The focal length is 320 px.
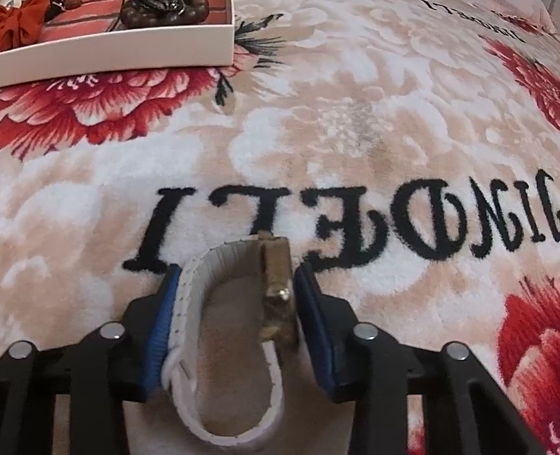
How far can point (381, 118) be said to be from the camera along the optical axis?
0.653 feet

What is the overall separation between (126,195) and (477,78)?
34.1 cm

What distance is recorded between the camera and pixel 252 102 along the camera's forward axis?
0.201 meters

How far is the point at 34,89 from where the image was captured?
0.617 ft

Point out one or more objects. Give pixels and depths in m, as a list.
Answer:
- watch [232,340]: 0.115 m

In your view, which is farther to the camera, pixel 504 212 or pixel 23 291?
pixel 504 212

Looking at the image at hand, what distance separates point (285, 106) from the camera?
0.201 m

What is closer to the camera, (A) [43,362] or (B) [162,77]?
(A) [43,362]

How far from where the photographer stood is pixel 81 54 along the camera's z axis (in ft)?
0.600

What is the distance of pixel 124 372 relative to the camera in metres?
0.066

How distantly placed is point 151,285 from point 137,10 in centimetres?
26.8

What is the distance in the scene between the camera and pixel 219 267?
0.404 ft

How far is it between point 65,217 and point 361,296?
0.143 metres

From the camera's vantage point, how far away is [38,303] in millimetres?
104

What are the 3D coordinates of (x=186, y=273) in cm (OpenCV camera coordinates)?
(-3.3, 1.7, 11.2)

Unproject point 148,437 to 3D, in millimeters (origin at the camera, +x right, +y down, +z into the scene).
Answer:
(-41, 74, 87)

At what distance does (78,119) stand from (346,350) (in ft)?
0.669

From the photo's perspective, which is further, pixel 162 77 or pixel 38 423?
pixel 162 77
